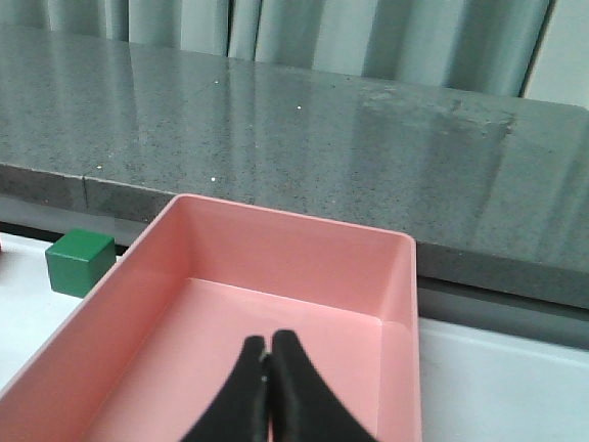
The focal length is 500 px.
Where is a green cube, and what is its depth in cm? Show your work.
Pixel: (80, 258)
Opposite edges: (52, 287), (100, 234)
Size in the image = √((100 − 52)² + (287 − 234)²) = 72 px
Actual size ≈ 7.2 cm
Depth = focal length × actual size ÷ size in the image = 500 × 7.2 ÷ 72 = 50.0 cm
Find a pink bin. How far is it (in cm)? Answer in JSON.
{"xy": [219, 271], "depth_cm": 54.3}
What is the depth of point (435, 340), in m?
0.511
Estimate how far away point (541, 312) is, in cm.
51.1
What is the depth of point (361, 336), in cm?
49.9
